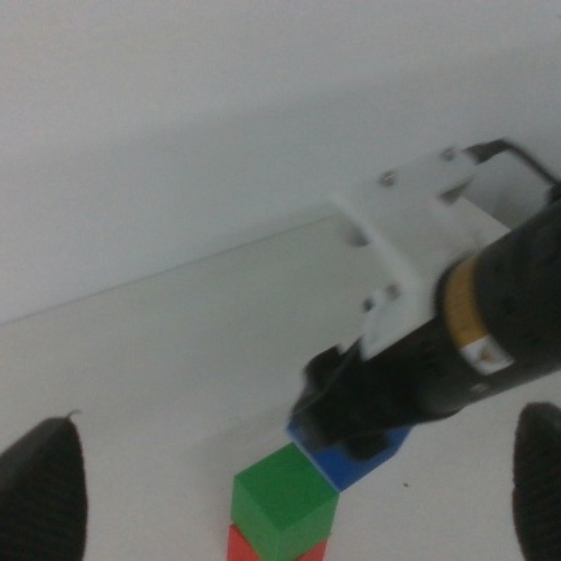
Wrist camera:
Should the end effector go left or right so it's aligned with the white bracket at (426, 232)?
Answer:
Right.
